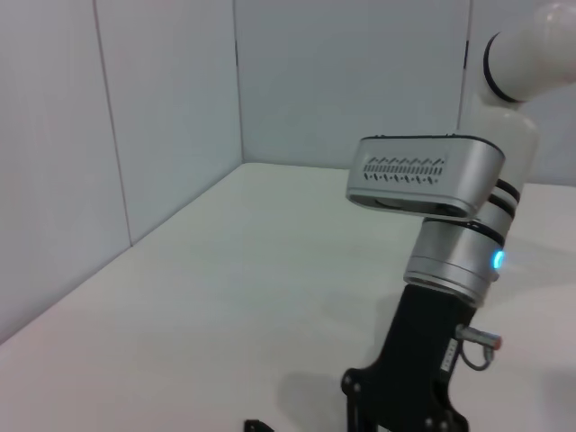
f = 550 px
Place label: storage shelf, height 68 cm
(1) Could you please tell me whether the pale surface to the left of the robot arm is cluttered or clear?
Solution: The pale surface to the left of the robot arm is clear.
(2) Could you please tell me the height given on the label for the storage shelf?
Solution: 68 cm
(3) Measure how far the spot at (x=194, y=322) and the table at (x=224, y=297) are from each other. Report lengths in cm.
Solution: Around 5.4 cm, point to point.
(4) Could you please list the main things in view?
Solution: A robot arm with a black gripper, a pale surface, and white panels
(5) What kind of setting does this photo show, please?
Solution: A bare, pale surface with plain white panels behind it
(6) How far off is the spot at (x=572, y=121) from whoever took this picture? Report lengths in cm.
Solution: I'd say 86.3 cm.
